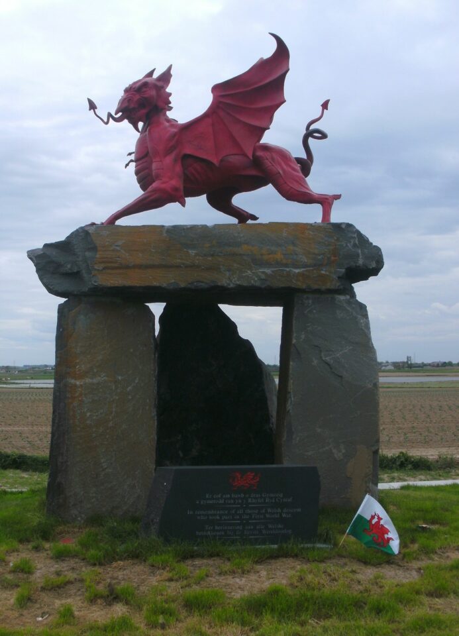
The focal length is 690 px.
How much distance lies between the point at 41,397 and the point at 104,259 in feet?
80.0

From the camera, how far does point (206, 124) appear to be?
6.16 meters

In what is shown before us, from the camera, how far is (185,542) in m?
4.59

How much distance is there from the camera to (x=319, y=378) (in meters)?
5.77

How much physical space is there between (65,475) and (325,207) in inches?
125

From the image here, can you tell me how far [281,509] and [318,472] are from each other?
0.36 meters

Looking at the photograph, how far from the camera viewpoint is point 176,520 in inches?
181

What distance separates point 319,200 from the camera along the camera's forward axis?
20.0ft

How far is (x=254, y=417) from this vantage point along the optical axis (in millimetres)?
7078

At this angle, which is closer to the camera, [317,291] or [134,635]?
[134,635]

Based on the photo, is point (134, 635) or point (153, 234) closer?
point (134, 635)

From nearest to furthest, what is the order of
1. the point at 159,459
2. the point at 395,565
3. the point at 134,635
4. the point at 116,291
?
the point at 134,635
the point at 395,565
the point at 116,291
the point at 159,459

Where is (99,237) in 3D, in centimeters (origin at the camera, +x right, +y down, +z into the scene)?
(-107, -67, 567)

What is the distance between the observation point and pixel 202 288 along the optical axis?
18.6ft

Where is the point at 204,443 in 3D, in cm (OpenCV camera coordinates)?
(-25, 129, 704)

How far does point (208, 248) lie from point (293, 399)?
1.44 meters

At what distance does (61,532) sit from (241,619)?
215 centimetres

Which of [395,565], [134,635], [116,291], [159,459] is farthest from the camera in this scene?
[159,459]

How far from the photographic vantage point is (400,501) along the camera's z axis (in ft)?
20.2

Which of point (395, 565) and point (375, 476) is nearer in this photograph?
point (395, 565)

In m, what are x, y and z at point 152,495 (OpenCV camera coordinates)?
(-0.53, 1.22, 4.70)

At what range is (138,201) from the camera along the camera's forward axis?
5.89 meters

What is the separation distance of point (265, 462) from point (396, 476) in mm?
2455
